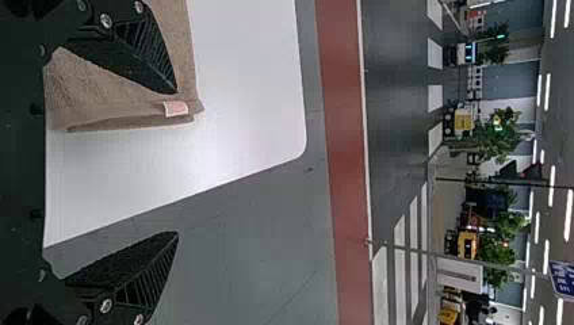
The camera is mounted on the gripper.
[INFO] camera proximity the little pale tag seen at (176,107) vs the spot at pixel (52,237): The spot at pixel (52,237).
[INFO] camera proximity the spot at pixel (301,29) vs the spot at pixel (339,14): The spot at pixel (301,29).
[INFO] camera proximity the spot at pixel (312,253) vs the spot at pixel (517,244): The spot at pixel (312,253).
[INFO] camera proximity the spot at pixel (52,122) vs the spot at pixel (207,192): The spot at pixel (52,122).
[INFO] the little pale tag seen at (176,107) to the spot at pixel (207,192) straight line: 3.7ft.
